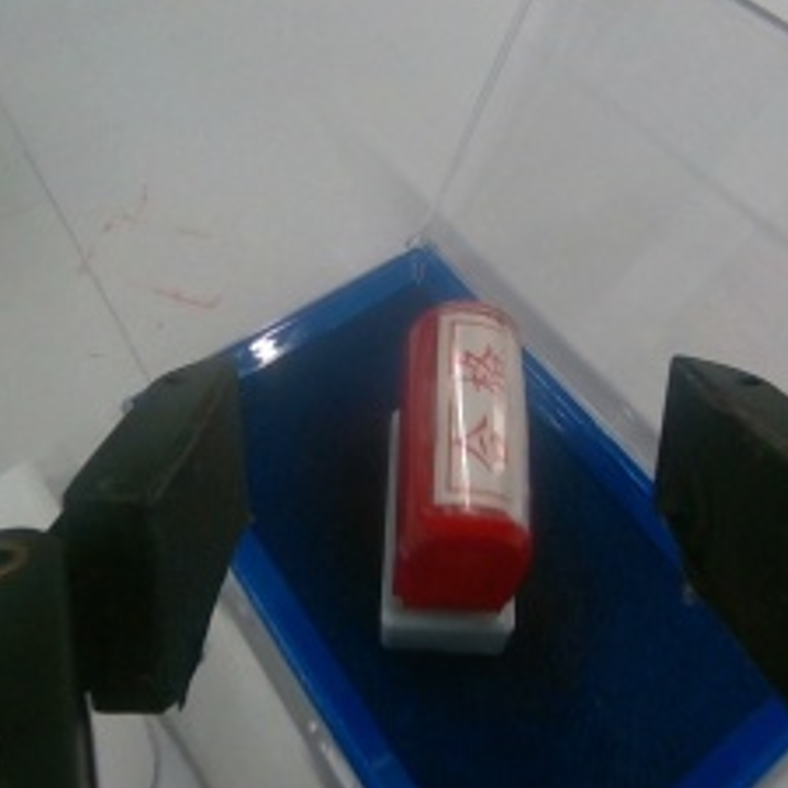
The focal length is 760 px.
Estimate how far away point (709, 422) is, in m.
0.09
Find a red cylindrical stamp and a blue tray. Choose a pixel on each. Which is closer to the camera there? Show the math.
Red cylindrical stamp: at (464, 436), depth ≈ 11.5 cm
Blue tray: at (625, 702), depth ≈ 13.6 cm
Depths: 11.5 < 13.6
Closer: red cylindrical stamp
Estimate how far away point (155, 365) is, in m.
0.19
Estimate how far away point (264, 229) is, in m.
0.22
